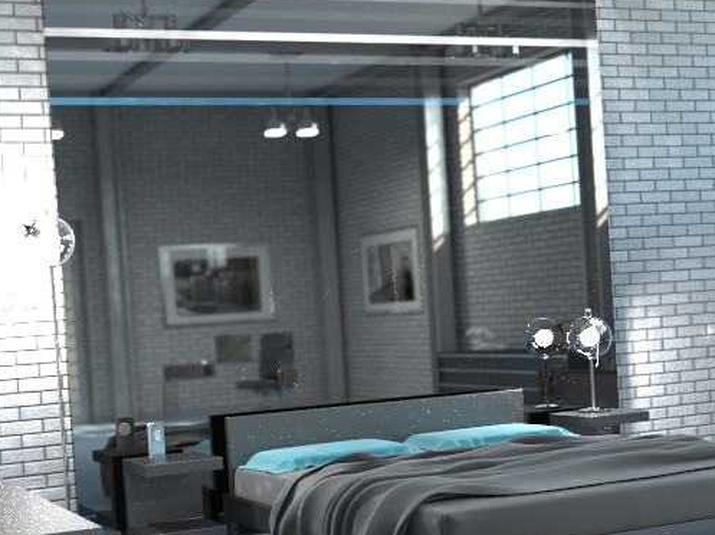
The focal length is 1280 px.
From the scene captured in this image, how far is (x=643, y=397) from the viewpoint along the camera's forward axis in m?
8.19

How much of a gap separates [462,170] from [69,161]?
7.61 ft

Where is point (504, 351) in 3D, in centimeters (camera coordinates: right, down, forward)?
(86, 50, 757)

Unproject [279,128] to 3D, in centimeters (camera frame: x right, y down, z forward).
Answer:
(-43, -76, 701)

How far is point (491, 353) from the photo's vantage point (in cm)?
753

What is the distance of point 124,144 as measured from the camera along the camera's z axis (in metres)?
6.61

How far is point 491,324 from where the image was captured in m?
7.54

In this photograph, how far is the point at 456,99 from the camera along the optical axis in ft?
24.7

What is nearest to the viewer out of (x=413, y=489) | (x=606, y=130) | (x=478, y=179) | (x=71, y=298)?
(x=413, y=489)

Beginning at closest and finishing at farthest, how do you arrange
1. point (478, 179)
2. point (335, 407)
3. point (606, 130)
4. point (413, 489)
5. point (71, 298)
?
point (413, 489), point (71, 298), point (335, 407), point (478, 179), point (606, 130)

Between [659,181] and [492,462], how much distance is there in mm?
3364

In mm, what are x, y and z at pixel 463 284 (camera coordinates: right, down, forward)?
(611, 99, 7474)

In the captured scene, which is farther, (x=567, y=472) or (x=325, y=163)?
(x=325, y=163)

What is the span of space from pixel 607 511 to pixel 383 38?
131 inches

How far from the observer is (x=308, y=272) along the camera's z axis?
23.1 feet

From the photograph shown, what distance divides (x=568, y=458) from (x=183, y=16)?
307 cm

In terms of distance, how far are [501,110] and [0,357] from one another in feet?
10.7

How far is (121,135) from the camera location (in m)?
6.60

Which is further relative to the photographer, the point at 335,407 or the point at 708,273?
the point at 708,273

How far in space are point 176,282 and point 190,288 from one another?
0.28 feet

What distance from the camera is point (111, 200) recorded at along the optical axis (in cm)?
656

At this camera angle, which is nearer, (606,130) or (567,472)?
(567,472)

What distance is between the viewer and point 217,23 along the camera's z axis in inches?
271
